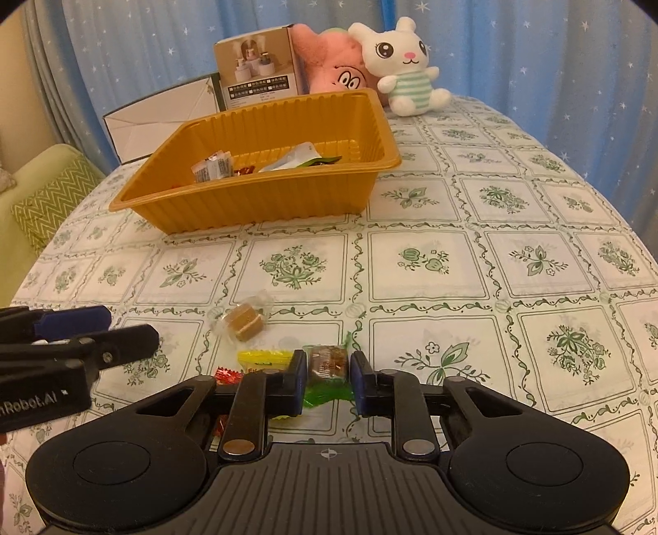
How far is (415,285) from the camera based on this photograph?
0.207 m

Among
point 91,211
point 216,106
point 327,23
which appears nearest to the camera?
point 91,211

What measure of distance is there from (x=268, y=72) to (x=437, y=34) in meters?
0.384

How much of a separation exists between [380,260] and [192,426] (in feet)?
0.611

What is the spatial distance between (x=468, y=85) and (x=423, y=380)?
0.703 m

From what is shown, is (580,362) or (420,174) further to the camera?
(420,174)

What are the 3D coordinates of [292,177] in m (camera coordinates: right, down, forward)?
(-0.026, -0.078, 0.215)

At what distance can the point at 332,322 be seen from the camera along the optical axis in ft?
0.643

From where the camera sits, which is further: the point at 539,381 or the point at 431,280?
the point at 431,280

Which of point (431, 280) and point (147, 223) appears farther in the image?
point (147, 223)

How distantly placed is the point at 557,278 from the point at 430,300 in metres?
0.112

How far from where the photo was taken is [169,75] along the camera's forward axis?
0.723 m

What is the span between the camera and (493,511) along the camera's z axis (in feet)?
0.116

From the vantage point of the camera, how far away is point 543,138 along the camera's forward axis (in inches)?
23.46

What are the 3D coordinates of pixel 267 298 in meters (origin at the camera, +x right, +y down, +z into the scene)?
(-0.043, 0.010, 0.216)

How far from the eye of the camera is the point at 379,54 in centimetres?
37.6

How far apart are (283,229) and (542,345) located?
0.742ft

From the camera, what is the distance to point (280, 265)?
23.8cm

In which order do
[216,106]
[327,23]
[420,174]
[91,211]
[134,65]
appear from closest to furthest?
[420,174], [91,211], [216,106], [327,23], [134,65]

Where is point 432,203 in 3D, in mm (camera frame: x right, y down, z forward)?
(98, -76, 271)

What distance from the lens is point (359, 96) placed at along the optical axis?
1.092 feet

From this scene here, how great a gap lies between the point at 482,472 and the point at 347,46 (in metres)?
0.569

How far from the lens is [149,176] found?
288 millimetres
